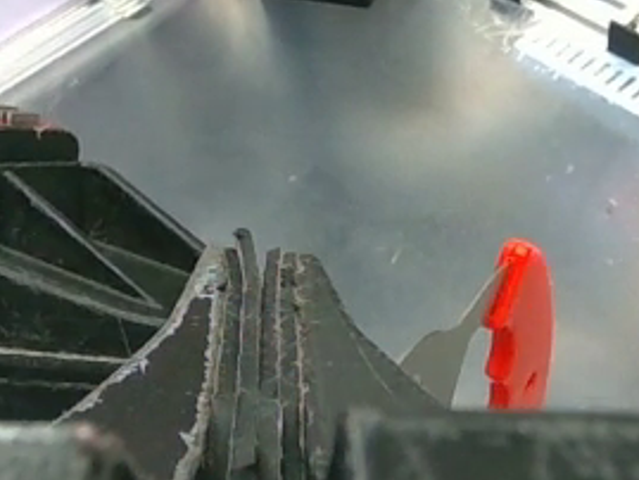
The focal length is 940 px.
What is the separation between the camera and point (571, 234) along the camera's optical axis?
1.898 ft

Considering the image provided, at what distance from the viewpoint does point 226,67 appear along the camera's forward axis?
72.7cm

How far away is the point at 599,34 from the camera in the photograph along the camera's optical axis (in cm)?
68.0

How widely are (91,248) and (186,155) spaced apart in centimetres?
50.8

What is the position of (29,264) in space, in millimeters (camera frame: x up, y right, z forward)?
(-4, -51, 163)

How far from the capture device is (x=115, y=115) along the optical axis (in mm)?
714

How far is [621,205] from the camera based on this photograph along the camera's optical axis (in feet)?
1.92

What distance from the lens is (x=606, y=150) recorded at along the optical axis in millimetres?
613

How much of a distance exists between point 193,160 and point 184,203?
40 millimetres

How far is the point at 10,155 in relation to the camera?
19.0cm

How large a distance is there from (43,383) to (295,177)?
0.50 meters

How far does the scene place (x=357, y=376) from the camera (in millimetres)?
92

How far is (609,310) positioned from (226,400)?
0.48 meters

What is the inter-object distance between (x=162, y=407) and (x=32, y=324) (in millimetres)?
74

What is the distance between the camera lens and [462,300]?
56.1cm

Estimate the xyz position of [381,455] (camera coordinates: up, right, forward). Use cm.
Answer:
(-0.8, 0.2, 3.6)

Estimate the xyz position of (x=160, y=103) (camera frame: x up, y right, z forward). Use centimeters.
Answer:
(10.6, -12.4, 71.4)
